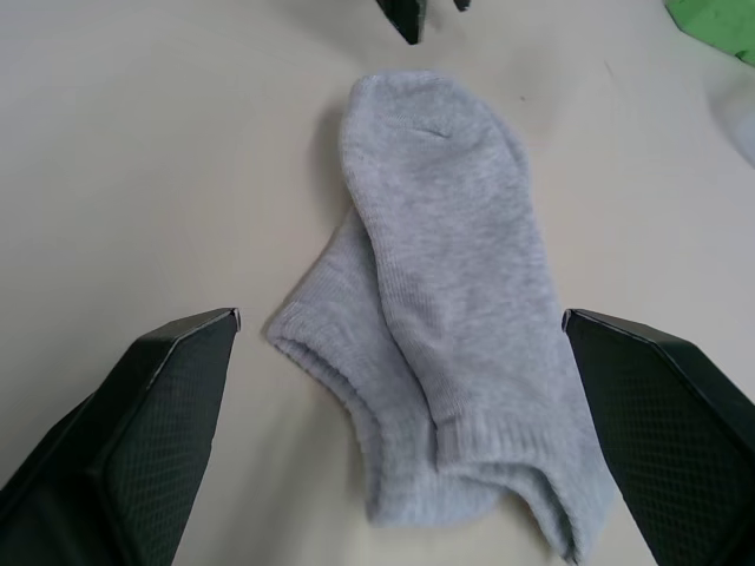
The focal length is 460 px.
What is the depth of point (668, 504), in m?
0.07
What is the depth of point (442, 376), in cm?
14.1
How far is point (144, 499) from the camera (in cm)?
6.0
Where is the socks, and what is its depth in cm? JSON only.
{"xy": [442, 307], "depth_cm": 15.9}
